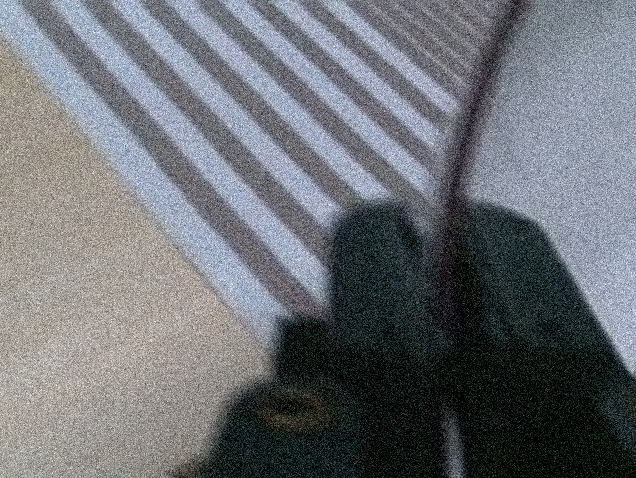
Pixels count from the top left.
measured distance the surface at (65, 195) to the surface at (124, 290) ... 4.2 centimeters
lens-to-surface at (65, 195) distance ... 27.5 centimeters
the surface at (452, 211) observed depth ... 9.6 centimeters
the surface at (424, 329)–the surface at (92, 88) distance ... 25.2 centimeters
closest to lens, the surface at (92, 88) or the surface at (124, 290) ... the surface at (124, 290)
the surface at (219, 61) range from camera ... 34.1 centimeters
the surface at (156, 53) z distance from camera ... 33.4 centimeters
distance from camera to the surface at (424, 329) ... 8.7 centimeters
